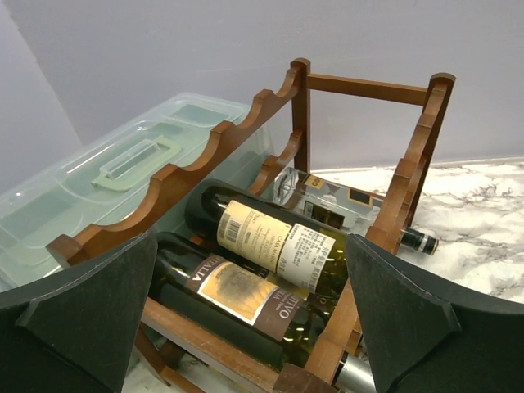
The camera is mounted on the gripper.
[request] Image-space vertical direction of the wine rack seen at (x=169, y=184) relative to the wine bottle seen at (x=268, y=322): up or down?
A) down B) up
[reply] B
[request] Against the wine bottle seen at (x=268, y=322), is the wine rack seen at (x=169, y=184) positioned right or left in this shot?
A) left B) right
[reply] A
